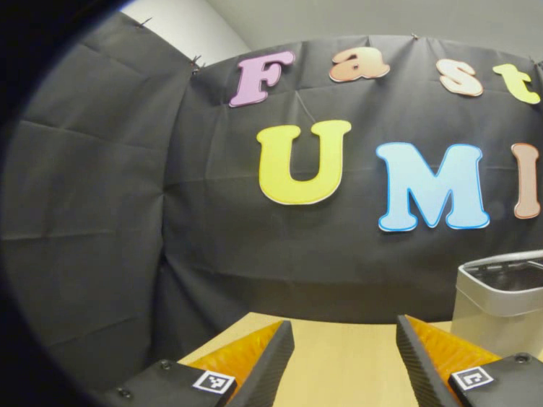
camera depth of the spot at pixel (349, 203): 533 millimeters
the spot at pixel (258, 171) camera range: 653 millimeters
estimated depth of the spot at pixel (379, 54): 545 millimeters
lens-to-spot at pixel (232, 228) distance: 671 millimeters
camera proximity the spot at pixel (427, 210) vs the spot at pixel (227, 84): the spot at pixel (427, 210)
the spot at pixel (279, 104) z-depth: 661 millimeters
